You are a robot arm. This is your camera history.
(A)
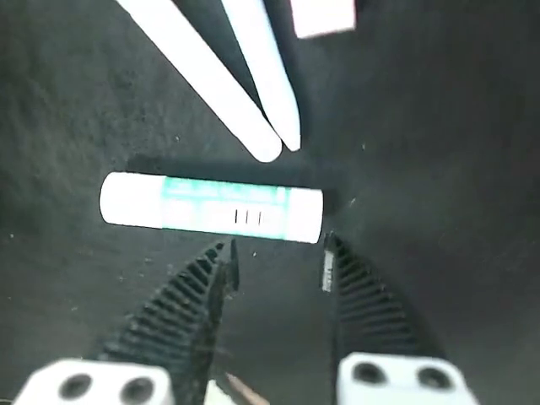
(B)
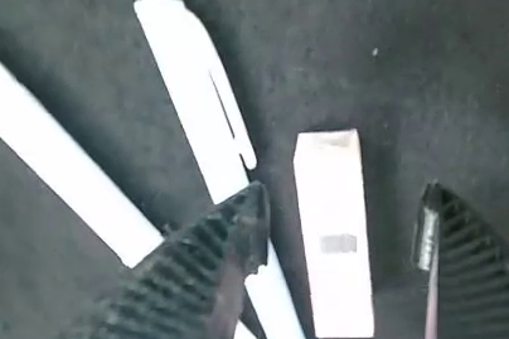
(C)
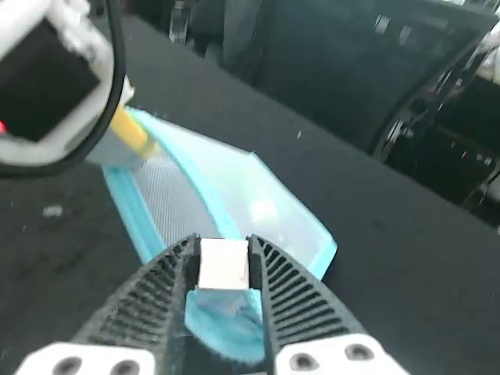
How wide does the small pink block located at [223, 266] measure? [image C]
Best guess: 0.7 inches.
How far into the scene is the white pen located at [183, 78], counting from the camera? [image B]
I'd say 5.6 inches.
